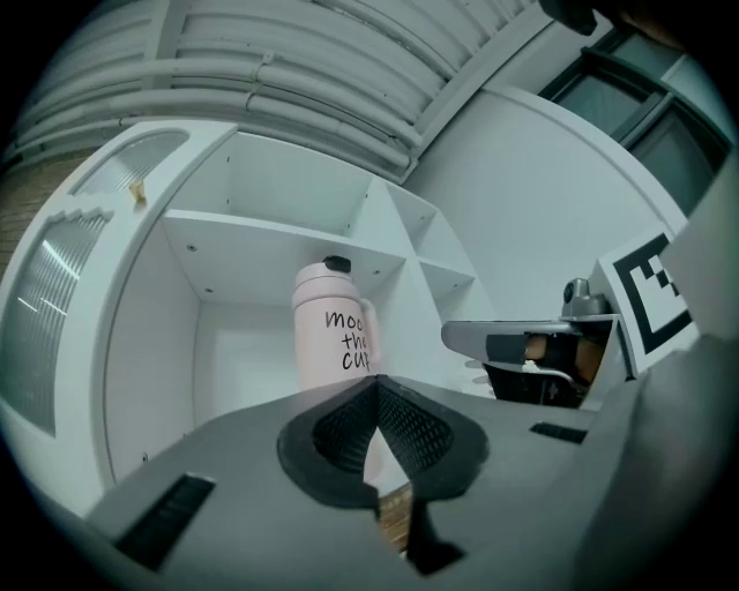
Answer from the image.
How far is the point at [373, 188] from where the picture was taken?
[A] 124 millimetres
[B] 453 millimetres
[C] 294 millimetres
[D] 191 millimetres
B
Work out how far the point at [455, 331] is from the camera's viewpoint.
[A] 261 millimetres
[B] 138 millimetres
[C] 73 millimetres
B
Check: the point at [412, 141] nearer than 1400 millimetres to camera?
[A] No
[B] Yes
B
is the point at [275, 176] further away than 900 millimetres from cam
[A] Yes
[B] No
B
